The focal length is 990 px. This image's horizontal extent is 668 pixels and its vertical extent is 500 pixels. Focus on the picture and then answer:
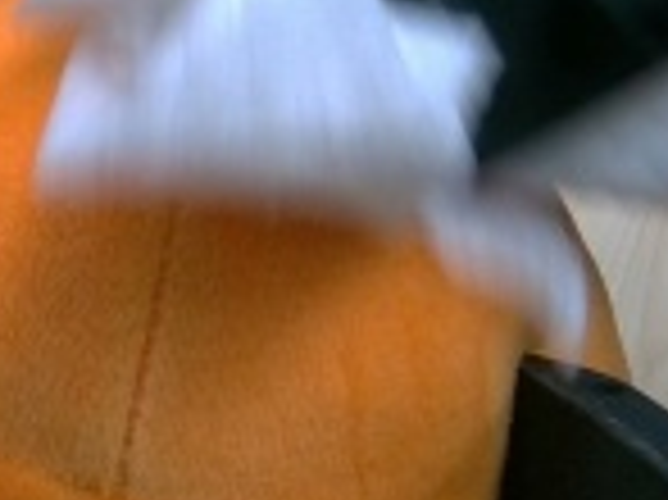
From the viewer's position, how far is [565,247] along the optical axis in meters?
0.10

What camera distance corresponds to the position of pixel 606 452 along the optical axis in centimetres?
8.3

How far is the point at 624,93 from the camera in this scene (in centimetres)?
9.0

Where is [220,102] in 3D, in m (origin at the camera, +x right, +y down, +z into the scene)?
(-0.009, -0.011, 0.074)

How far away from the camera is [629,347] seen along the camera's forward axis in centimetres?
27.6

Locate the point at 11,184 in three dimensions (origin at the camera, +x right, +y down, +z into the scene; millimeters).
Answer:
(-26, -6, 79)

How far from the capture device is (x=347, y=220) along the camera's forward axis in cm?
8.2

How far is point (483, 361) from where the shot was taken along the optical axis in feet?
0.29

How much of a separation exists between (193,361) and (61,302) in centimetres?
1.2

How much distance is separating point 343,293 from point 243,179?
0.041 ft

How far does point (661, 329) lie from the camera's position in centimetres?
28.6

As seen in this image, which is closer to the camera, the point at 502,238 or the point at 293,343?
the point at 293,343

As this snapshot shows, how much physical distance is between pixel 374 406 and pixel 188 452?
21 millimetres

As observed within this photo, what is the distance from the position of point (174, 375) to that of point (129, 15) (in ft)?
0.10

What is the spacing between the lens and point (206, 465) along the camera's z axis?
84 millimetres

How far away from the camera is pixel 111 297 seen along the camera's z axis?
0.256ft

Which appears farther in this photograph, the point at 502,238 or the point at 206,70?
the point at 502,238

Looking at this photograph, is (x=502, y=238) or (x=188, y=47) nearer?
(x=188, y=47)

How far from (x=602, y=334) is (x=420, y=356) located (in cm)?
2.1

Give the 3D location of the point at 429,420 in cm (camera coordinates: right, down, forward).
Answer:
(0.8, 1.4, 8.6)
